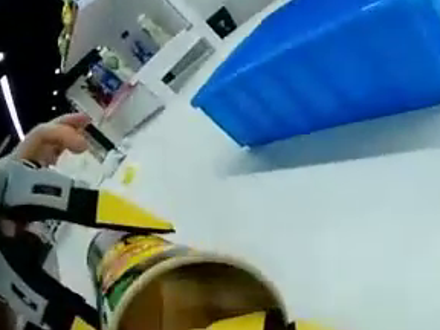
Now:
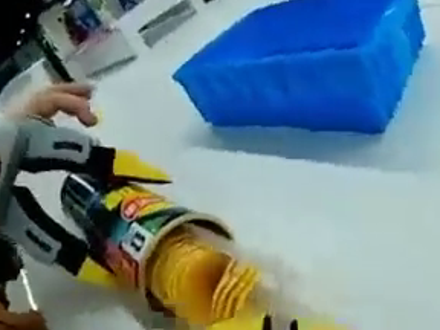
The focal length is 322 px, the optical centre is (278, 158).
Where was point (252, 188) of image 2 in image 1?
[310, 206]
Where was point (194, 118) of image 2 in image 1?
[227, 145]
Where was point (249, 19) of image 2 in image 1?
[264, 23]
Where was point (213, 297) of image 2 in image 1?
out of view
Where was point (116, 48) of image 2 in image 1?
[143, 101]
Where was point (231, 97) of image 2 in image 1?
[262, 106]
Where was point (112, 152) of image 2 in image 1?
moved
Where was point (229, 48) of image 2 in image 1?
[250, 60]
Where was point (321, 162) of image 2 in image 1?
[389, 154]
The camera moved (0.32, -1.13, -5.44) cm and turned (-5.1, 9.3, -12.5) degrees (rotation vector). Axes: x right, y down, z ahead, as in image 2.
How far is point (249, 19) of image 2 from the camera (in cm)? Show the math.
Match in image 1: (264, 23)
Lens distortion: too large to triangulate
Depth by eye ~ 39.8 cm
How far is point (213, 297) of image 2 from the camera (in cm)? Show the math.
Match in image 1: out of view, so can't triangulate
Depth by eye ~ 13.7 cm
